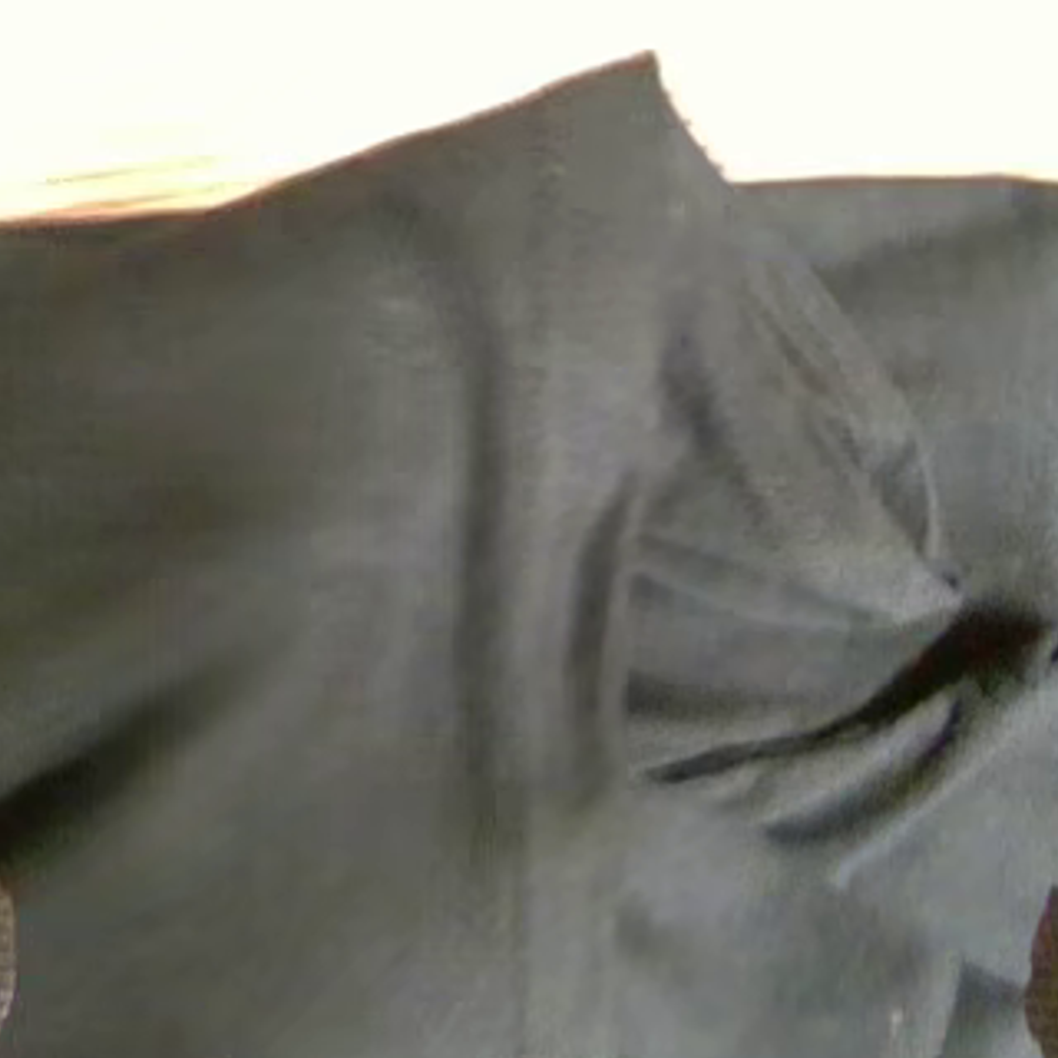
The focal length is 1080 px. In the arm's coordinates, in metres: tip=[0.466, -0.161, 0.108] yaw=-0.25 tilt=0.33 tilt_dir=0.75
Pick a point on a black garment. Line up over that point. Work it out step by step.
Black garment: pixel (547, 573)
Going straight down, the gripper lands at: (415, 611)
Offset right in the image ≈ 0.025 m
Offset up in the image ≈ 0.006 m
Image right, in the arm's axes = (cos(yaw), sin(yaw)) = (cos(-0.25), sin(-0.25)) = (0.969, -0.247)
Image up, in the arm's axes = (-sin(yaw), cos(yaw)) = (0.247, 0.969)
Move = offset right × image right + offset up × image up = 0.025 × (0.969, -0.247) + 0.006 × (0.247, 0.969) = (0.026, 0.000) m
Target = tip + move = (0.466, -0.161) + (0.026, 0.000) = (0.492, -0.161) m
Length of the move = √(0.026² + 0.000²) = 0.026 m
Lined up before moving (within 0.02 m)? 0.026 ≥ 0.02, so no
